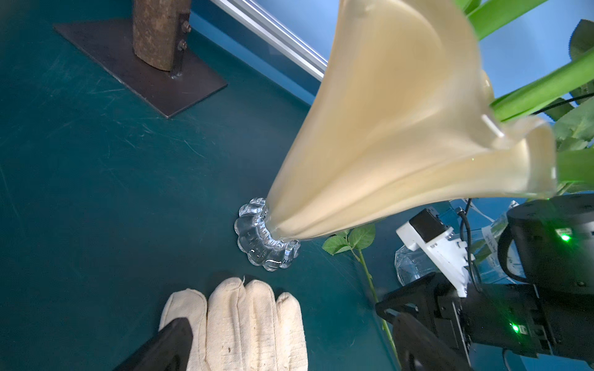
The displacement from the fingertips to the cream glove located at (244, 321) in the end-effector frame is 4.4 cm left, 9.0 cm down and 5.9 cm forward.
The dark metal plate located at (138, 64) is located 32.8 cm from the end effector's fingertips.
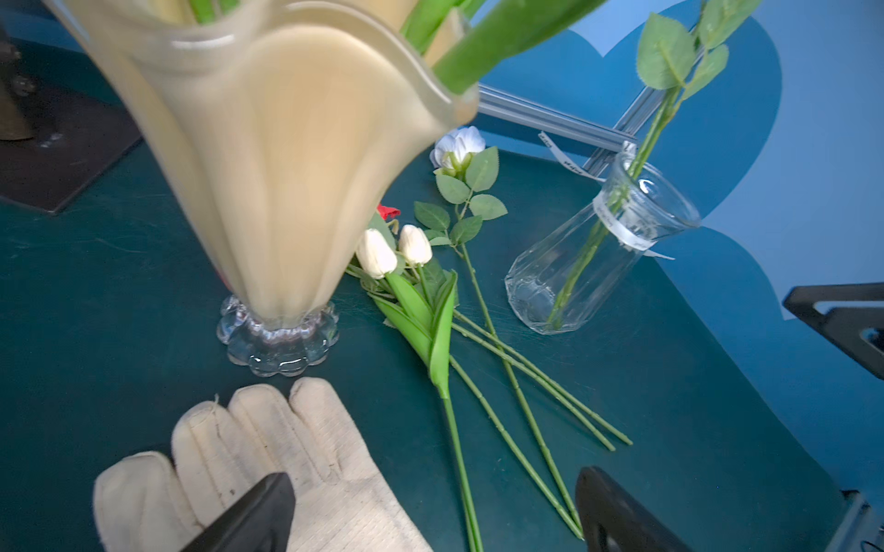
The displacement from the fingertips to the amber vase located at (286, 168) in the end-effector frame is 4.9 cm left, 7.7 cm up and 4.4 cm forward.
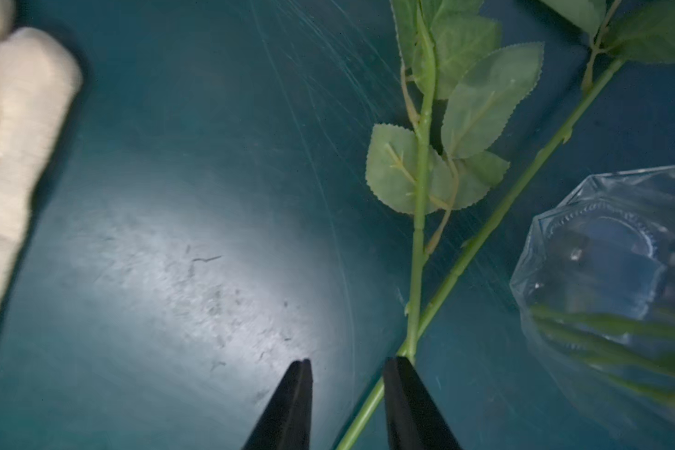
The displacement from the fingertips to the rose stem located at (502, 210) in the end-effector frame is 8.4 cm right, 1.2 cm up and 8.6 cm forward.
